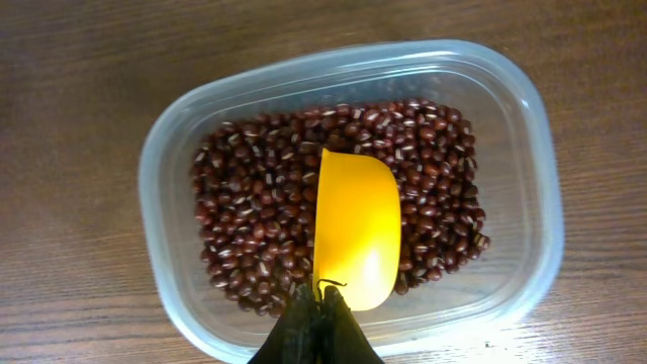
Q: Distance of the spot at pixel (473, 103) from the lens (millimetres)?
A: Depth: 165 millimetres.
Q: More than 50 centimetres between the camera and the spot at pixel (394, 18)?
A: No.
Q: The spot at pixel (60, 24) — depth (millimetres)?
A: I'd estimate 208 millimetres.
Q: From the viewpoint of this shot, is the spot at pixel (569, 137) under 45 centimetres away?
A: Yes.
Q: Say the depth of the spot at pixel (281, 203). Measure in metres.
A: It's about 0.154 metres away.
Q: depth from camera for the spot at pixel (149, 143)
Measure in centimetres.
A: I'd say 12.9 centimetres.
